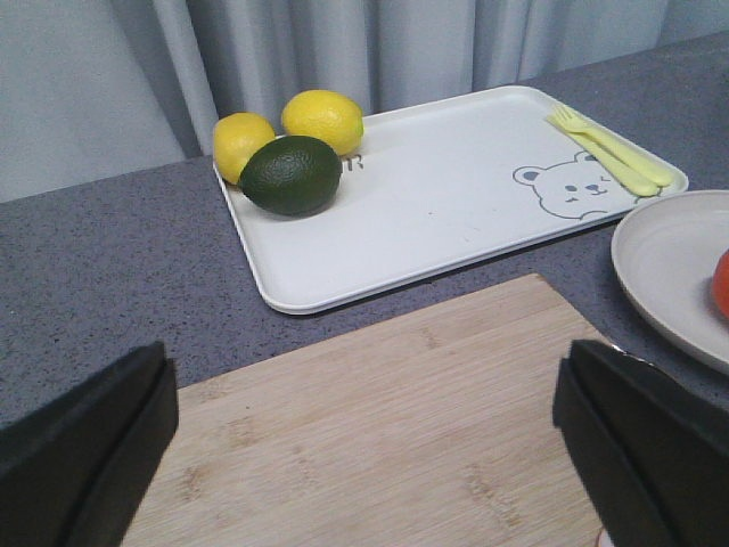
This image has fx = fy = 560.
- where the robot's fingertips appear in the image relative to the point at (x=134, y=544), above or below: above
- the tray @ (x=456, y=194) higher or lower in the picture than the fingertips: higher
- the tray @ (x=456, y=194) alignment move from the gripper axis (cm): 8.6 right, 5.6 down
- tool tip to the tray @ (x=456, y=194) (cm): 39.9
